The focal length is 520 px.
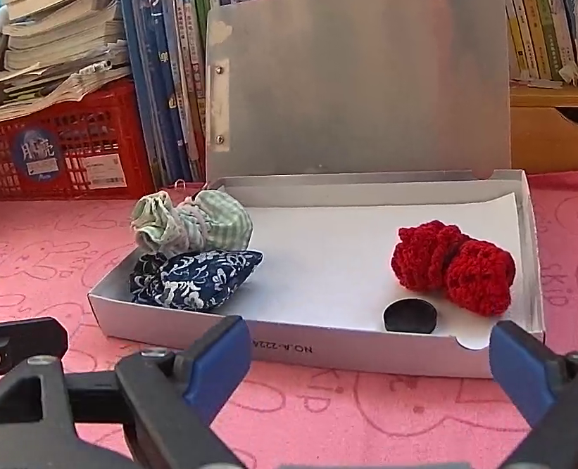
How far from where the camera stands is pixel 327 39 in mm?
493

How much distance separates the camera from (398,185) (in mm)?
463

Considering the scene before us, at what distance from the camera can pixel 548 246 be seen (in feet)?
1.226

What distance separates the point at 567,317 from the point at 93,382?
0.297 metres

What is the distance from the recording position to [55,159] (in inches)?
25.63

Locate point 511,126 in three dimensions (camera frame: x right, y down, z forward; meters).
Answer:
(0.211, -0.103, 0.463)

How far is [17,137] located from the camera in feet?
2.170

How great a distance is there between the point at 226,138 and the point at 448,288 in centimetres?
31.7

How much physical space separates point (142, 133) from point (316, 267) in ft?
1.027

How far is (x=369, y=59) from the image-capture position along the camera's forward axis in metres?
0.481

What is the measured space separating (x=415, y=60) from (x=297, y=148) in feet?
0.484

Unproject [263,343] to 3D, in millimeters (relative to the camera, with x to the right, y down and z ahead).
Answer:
(-16, 64, 305)

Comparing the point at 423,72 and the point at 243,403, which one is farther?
the point at 423,72

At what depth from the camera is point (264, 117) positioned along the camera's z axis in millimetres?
531

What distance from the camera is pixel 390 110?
48.2cm

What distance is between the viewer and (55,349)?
0.187 meters

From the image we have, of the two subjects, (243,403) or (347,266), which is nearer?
(243,403)

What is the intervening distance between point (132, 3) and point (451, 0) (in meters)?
0.345

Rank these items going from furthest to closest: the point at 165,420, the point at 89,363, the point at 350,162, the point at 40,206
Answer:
the point at 40,206, the point at 350,162, the point at 89,363, the point at 165,420

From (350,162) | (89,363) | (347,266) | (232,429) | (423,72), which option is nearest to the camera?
(232,429)

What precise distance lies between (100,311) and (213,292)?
0.288 ft

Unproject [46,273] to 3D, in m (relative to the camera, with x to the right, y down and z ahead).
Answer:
(-0.237, 0.040, 0.472)

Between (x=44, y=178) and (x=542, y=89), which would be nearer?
(x=542, y=89)
